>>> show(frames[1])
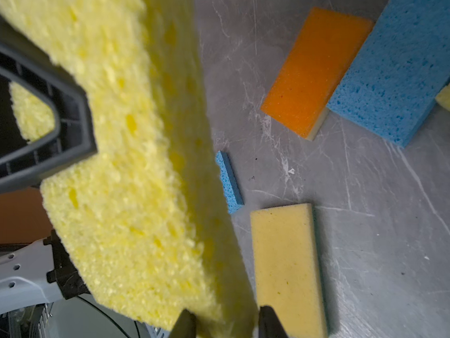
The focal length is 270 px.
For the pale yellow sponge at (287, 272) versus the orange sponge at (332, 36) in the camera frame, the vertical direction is down.
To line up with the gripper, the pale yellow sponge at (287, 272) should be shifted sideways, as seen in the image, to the left.
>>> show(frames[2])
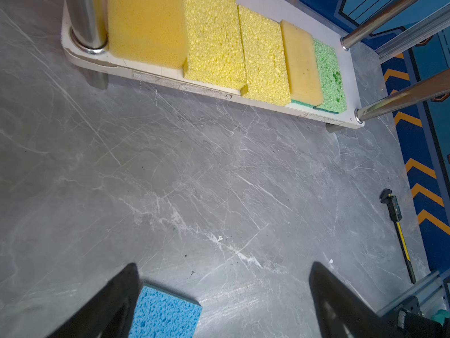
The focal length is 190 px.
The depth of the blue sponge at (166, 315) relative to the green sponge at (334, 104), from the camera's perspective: closer.
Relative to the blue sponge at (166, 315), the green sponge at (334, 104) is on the right in the image.
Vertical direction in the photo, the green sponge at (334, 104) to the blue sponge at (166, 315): down.
